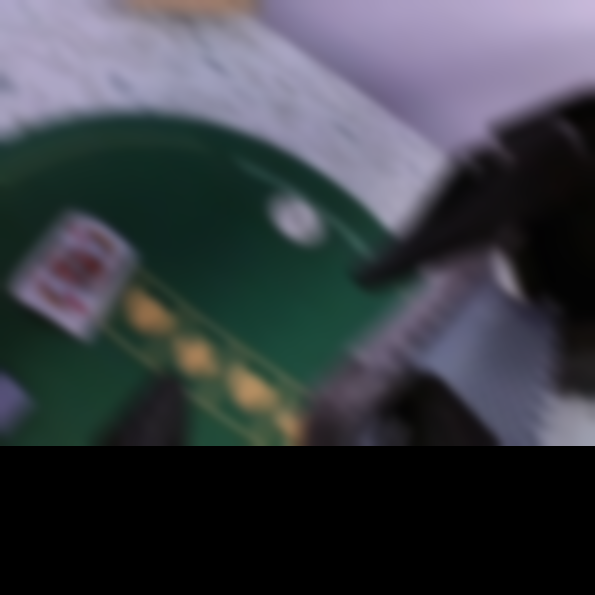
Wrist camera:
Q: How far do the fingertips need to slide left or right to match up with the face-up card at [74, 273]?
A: Left by 15.8 centimeters.
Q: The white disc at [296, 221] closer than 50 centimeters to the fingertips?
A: Yes.
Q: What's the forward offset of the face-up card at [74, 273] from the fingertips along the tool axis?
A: 16.8 centimeters.
